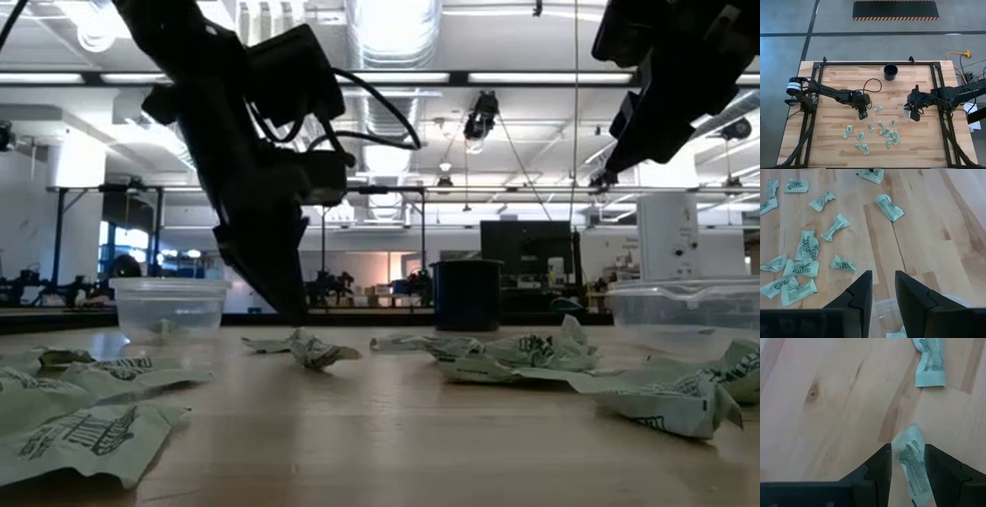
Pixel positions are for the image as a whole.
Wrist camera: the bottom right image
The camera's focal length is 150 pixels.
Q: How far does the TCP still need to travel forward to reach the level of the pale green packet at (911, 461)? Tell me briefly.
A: The pale green packet at (911, 461): 8 millimeters.
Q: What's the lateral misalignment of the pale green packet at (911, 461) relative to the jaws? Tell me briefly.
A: 3 millimeters right.
